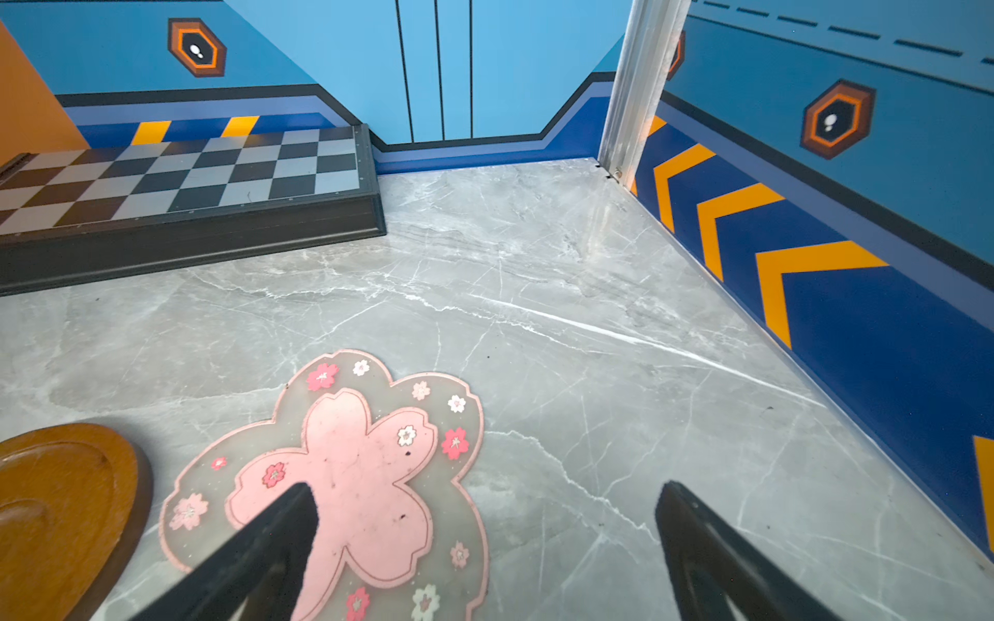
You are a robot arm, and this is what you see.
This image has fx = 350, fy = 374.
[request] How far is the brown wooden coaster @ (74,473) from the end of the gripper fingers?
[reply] 0.210 m
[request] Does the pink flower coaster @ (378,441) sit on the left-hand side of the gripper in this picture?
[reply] yes
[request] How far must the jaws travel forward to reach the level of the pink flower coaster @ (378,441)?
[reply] 0.075 m
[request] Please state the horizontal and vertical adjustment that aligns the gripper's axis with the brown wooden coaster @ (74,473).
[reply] left: 0.195 m and down: 0.057 m
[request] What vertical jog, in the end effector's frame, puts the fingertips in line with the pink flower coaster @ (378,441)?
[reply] down: 0.060 m
